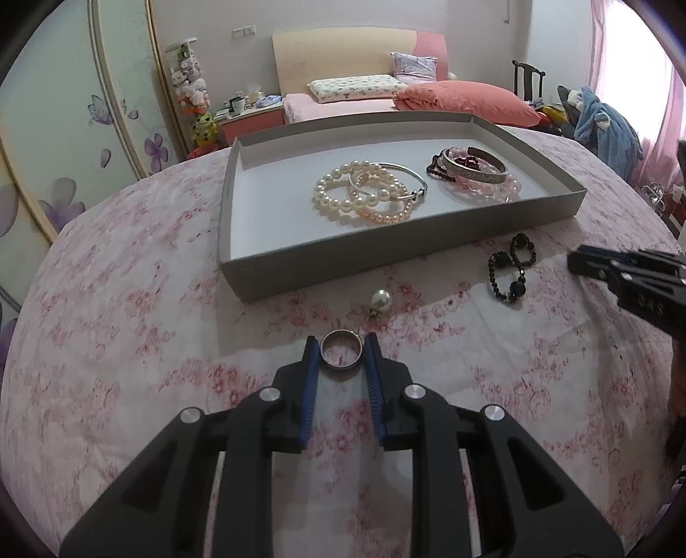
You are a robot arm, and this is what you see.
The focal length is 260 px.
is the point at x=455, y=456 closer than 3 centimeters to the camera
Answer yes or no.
no
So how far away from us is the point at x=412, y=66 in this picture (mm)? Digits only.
1542
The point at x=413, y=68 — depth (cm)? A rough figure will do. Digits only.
156
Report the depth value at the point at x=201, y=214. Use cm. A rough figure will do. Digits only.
21
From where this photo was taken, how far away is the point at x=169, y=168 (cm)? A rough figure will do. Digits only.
31
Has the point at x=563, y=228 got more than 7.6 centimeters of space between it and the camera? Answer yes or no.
yes
